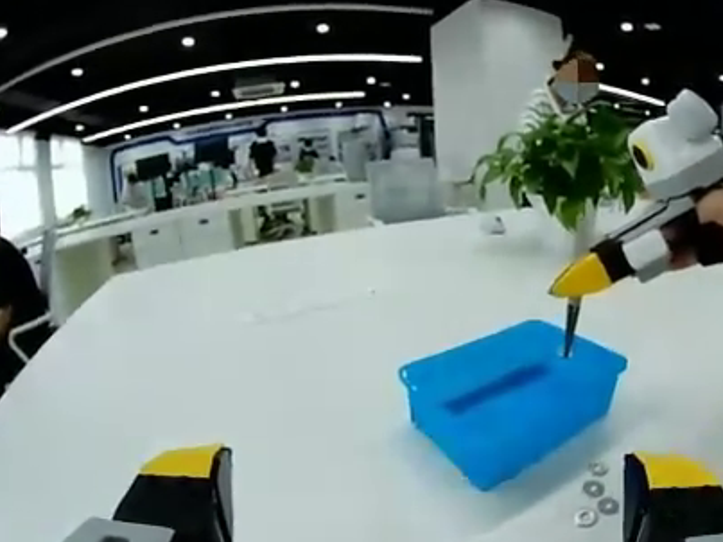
- Distance (the potted plant located at (564, 164), the container located at (510, 399)): 20 inches
- depth to the potted plant located at (564, 164): 25 inches
- pixel (517, 27) distance from lens: 105 inches
- measured depth of pixel (221, 340): 21 inches
- range pixel (151, 480) to pixel (431, 489): 9 inches
- dist pixel (221, 340) to pixel (436, 532): 17 inches
- pixel (431, 489) or the container located at (510, 399) farther away: The container located at (510, 399)
- nearest to cam (pixel (436, 532)|pixel (151, 480)): Pixel (151, 480)
